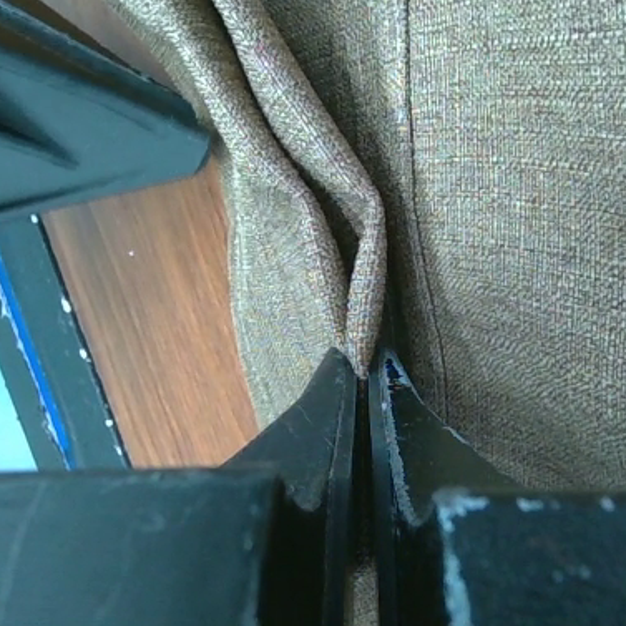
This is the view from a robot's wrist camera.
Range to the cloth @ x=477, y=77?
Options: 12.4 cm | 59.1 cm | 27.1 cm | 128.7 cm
12.4 cm
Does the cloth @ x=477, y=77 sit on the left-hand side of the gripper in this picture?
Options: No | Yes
No
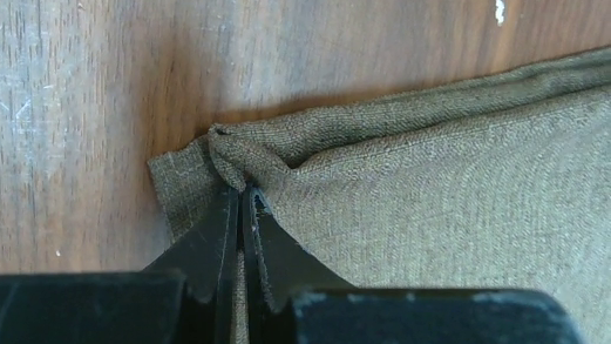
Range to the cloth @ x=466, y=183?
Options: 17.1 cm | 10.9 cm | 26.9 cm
17.1 cm
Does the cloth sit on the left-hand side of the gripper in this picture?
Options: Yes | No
No
